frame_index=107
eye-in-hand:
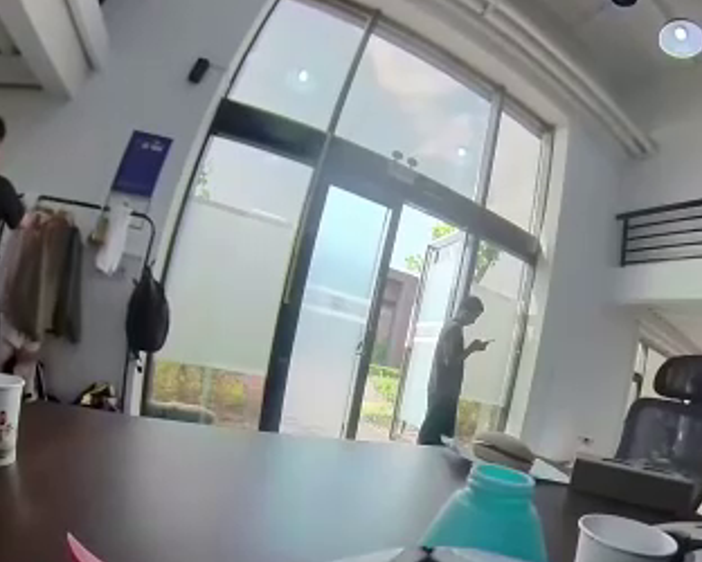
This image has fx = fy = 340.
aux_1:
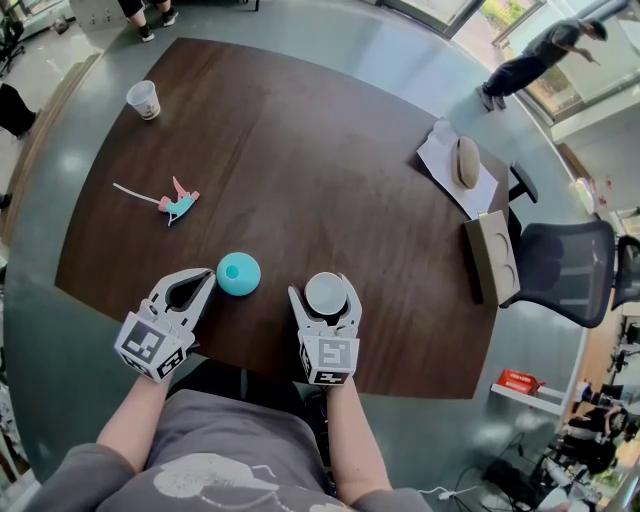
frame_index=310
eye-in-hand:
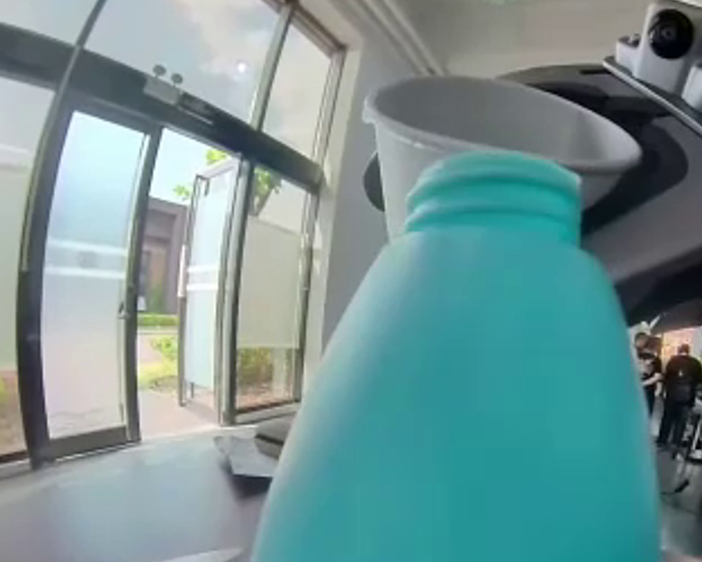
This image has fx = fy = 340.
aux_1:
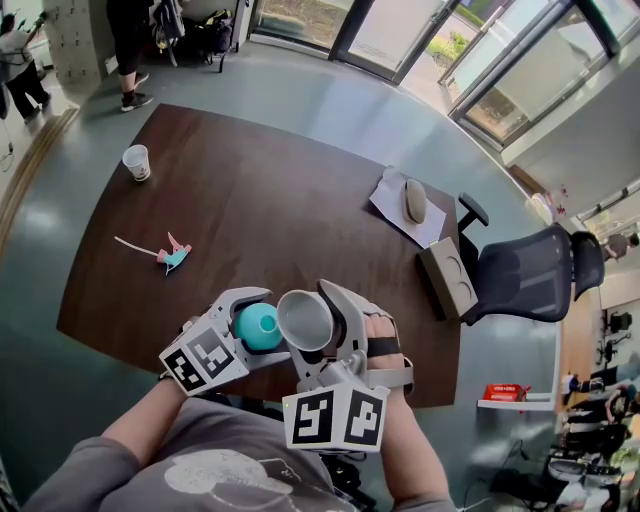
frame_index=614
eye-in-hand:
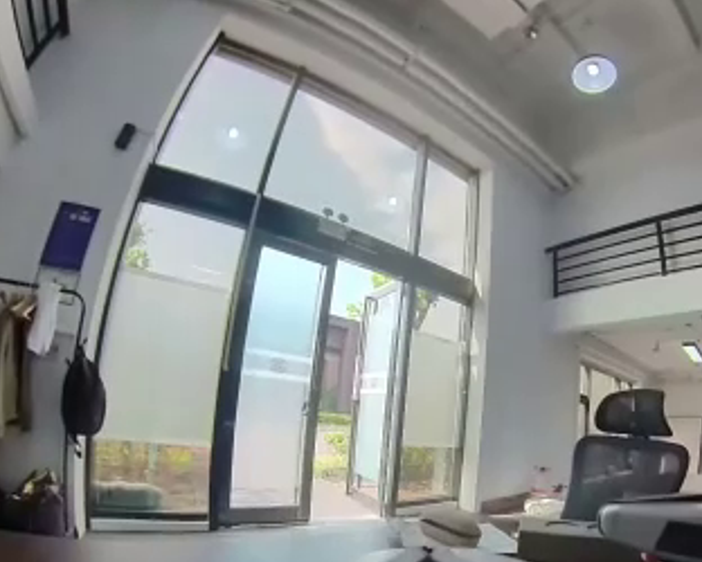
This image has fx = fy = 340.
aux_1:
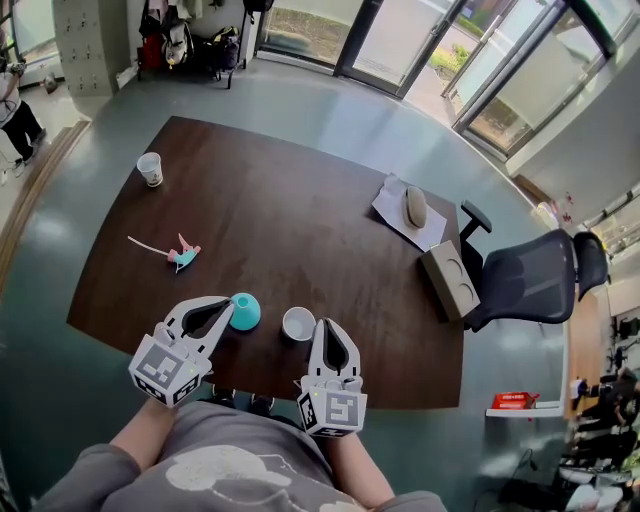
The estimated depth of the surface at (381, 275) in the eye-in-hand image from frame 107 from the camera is 291 centimetres.
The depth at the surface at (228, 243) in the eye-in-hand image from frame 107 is 263 centimetres.
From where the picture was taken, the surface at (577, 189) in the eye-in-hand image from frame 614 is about 415 centimetres away.
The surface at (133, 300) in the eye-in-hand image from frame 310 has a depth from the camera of 229 centimetres.
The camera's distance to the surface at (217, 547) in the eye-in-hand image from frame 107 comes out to 22 centimetres.
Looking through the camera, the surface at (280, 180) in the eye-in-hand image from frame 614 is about 312 centimetres away.
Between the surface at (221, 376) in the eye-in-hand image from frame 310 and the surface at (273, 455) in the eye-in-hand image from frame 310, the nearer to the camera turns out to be the surface at (273, 455) in the eye-in-hand image from frame 310.
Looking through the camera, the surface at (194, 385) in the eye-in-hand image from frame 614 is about 237 centimetres away.
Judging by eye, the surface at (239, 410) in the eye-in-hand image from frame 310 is 295 centimetres from the camera.
